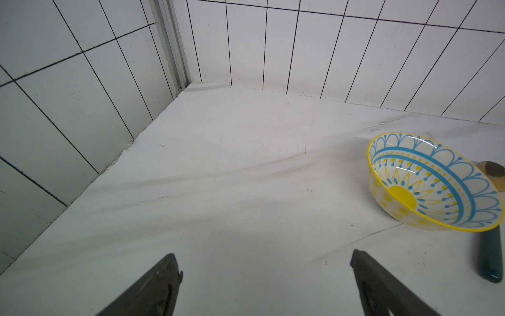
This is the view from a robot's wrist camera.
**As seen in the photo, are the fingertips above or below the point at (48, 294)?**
above

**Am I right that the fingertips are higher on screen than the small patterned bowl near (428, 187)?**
no

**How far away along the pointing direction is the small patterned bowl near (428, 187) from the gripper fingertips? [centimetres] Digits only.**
12

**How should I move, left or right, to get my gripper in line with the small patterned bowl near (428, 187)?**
right

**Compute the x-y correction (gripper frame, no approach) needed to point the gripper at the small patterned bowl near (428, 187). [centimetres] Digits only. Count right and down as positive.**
21, 4

